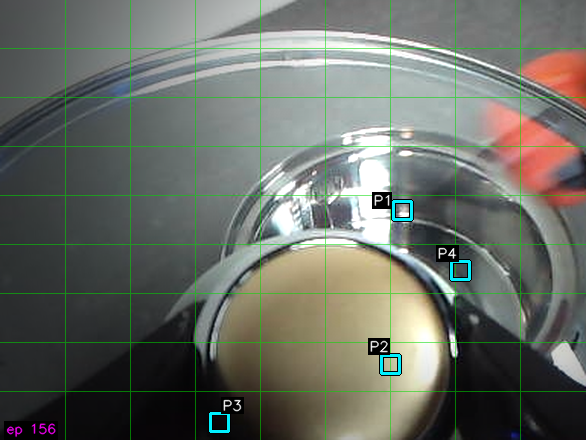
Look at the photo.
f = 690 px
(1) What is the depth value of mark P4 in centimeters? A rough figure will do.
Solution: 49
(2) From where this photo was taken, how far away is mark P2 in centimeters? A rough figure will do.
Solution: 10
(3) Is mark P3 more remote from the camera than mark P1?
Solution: no
